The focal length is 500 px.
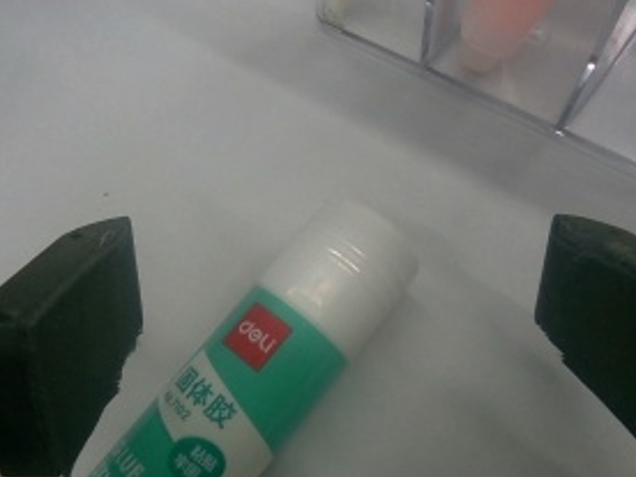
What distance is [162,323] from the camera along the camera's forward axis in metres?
0.120

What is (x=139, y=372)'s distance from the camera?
0.116 m

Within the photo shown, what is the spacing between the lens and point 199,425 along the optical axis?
8.5cm

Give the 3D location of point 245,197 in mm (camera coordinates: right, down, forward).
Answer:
(-20, -11, 135)

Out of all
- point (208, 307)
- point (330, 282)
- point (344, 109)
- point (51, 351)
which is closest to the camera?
point (51, 351)

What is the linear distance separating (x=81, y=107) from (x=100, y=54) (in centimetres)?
2.3

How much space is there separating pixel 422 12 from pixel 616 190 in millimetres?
71

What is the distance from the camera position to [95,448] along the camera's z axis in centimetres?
11.0

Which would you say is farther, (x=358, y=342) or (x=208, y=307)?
(x=208, y=307)

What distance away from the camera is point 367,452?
10.3 cm

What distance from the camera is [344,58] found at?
0.504ft

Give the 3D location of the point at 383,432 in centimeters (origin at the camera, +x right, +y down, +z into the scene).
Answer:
(1.4, 4.1, 10.5)

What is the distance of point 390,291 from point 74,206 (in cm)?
9.3

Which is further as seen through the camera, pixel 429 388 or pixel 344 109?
pixel 344 109

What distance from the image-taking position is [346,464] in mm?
102

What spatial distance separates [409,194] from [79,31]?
0.129 m

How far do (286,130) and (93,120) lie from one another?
0.200 feet

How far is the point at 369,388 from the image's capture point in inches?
4.29

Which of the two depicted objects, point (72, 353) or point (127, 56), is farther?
point (127, 56)

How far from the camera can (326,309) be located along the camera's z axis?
3.72 inches

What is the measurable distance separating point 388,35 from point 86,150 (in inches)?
3.78

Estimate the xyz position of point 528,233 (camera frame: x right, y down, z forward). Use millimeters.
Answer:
(51, -1, 122)

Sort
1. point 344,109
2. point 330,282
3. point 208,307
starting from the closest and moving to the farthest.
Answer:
point 330,282, point 208,307, point 344,109
